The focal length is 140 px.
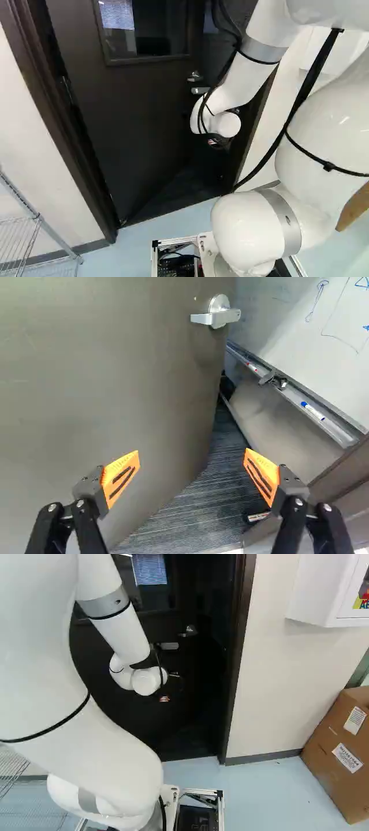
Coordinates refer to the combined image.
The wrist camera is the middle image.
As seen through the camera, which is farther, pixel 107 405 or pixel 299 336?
pixel 299 336

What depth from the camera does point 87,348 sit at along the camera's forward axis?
0.25 metres

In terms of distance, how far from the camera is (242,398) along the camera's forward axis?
1437mm

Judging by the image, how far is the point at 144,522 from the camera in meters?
0.84

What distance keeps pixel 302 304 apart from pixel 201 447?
0.87 metres

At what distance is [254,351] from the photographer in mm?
1013

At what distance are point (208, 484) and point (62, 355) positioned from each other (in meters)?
1.06

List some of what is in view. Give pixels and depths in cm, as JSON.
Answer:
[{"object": "door", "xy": [104, 403], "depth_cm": 32.4}, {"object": "tray", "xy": [332, 430], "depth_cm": 51.9}, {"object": "handle", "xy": [222, 317], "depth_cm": 35.3}, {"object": "carpet", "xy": [207, 503], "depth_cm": 93.9}, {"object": "marker", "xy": [314, 411], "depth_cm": 58.9}]

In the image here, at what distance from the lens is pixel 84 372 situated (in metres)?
0.27

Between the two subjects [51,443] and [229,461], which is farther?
[229,461]

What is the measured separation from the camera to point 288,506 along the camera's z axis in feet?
0.33

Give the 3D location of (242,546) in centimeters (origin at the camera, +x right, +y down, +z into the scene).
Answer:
(30.4, 71.5, 76.6)

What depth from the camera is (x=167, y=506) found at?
91.1 centimetres

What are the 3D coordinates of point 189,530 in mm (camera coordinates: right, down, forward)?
(0, 665, 825)

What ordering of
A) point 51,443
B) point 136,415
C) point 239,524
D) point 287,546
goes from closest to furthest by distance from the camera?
point 287,546 → point 51,443 → point 136,415 → point 239,524

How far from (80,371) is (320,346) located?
2.800 feet

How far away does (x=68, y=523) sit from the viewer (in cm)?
10.0

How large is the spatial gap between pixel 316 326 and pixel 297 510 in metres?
0.81
